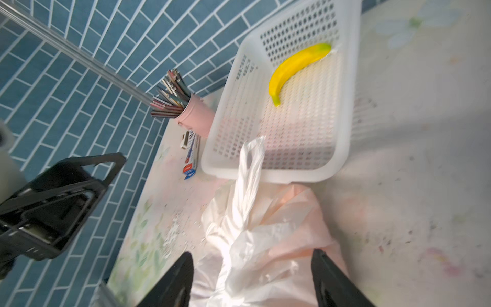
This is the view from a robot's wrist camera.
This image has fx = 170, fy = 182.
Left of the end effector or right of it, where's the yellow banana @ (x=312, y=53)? right
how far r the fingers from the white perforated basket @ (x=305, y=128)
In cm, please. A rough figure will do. 30 centimeters
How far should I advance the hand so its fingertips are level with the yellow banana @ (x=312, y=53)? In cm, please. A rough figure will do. 37 centimeters
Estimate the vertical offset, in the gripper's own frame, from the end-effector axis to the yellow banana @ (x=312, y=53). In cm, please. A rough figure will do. up: 11 centimeters
